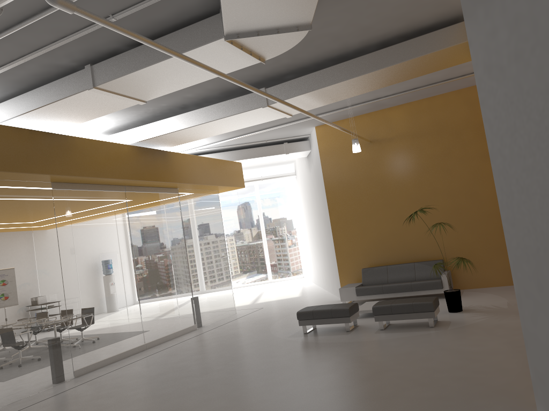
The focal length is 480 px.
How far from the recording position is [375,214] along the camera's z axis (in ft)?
38.2

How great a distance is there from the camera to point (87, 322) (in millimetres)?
8226

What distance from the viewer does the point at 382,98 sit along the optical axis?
1045cm

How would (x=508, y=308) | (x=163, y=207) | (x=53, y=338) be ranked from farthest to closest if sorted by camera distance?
(x=163, y=207) → (x=508, y=308) → (x=53, y=338)

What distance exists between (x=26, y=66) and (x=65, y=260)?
3.30m

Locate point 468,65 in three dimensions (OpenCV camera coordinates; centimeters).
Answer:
(373, -269, 913)

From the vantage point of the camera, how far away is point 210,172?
1156 cm

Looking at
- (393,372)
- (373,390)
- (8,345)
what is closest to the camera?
(373,390)

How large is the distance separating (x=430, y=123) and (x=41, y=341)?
908 centimetres

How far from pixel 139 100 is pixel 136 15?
182 centimetres

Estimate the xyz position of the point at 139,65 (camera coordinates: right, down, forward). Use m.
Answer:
(-1.69, -1.75, 5.95)

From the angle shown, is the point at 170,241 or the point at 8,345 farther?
the point at 170,241

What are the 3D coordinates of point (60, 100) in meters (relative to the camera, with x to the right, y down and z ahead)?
(-2.97, -1.46, 6.61)

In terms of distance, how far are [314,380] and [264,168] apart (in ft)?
41.9

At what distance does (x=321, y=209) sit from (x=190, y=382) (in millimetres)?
7468

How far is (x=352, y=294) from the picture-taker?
10832 mm

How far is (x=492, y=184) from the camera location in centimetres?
1049

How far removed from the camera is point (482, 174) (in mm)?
10578

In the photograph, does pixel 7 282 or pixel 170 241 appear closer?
pixel 7 282

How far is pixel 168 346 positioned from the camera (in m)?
9.34

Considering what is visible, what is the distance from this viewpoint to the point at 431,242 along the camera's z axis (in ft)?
36.3

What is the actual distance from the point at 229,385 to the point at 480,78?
4.59 m
